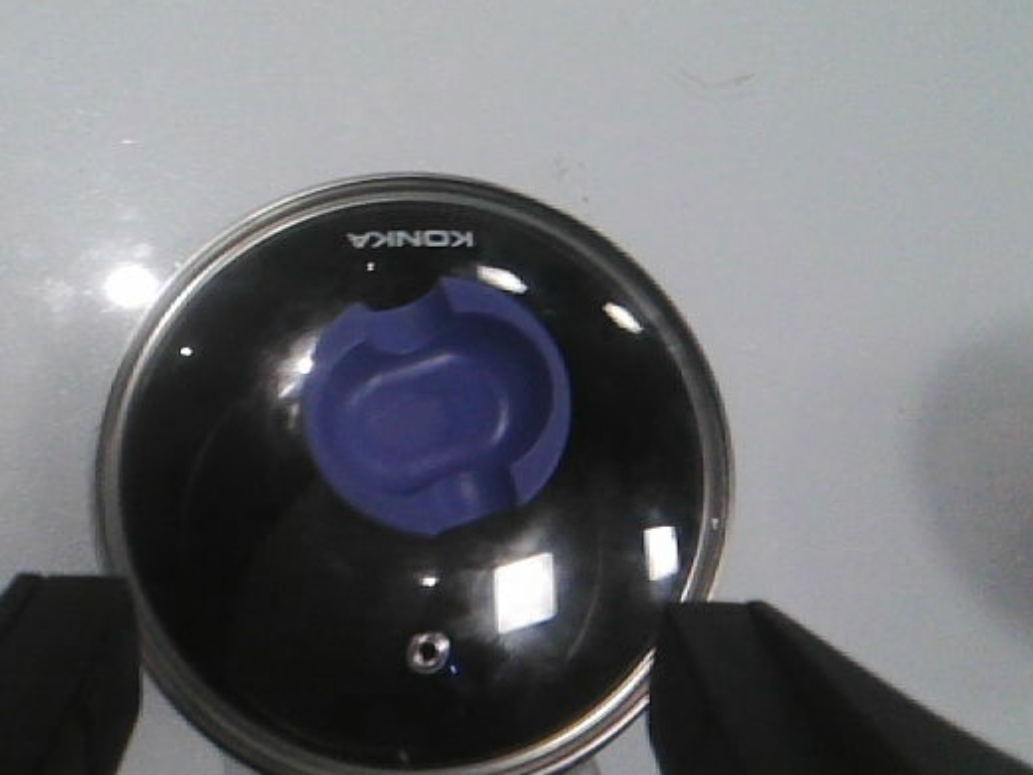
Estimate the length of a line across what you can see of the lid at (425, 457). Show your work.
Actual span ≈ 17.5 cm
Edges: (255, 763), (561, 215)
Span in pixels = sqrt((561 - 255)^2 + (763 - 215)^2) = 628 px
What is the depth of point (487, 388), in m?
0.223
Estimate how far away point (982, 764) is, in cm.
7.7
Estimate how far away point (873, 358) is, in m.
0.379
